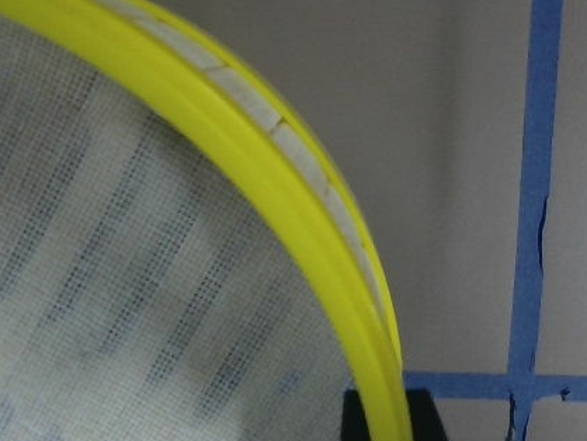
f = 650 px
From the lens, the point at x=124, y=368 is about 16.6 cm away.
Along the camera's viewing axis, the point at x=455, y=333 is 22.5 cm out.
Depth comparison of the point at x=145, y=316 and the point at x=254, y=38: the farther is the point at x=254, y=38.
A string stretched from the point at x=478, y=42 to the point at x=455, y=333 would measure 9.9 cm.
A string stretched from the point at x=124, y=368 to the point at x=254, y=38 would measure 10.7 cm.
